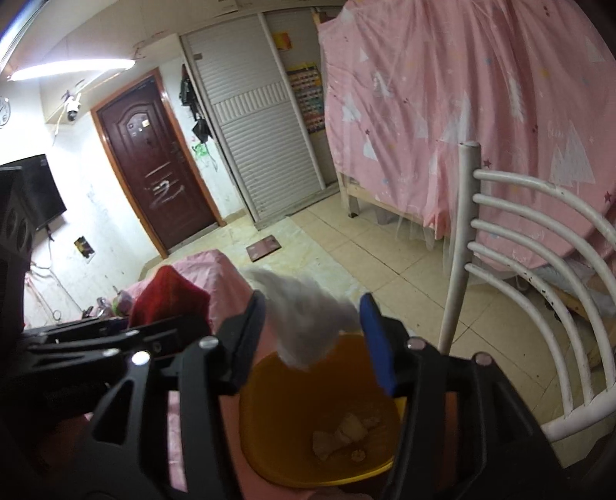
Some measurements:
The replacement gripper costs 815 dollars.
Which one is deeper in the image, the point at [318, 152] or the point at [203, 56]?
The point at [318, 152].

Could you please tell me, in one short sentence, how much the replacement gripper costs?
The replacement gripper costs 815 dollars.

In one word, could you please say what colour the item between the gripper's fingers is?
White

Which is farther out, the spot located at [303, 319] or the yellow bin located at [300, 415]?
The yellow bin.

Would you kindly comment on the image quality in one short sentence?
The room is lit and mostly clear, but the white item near the gripper is blurred and the wide-angle view looks tilted and distorted.

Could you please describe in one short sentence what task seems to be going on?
The gripper seems to be moving a soft white item over a yellow container, perhaps to drop it in or lift it out.

Check whether the distance from the camera to the point at [167, 146] is below 1 m. Reply YES or NO.
NO.

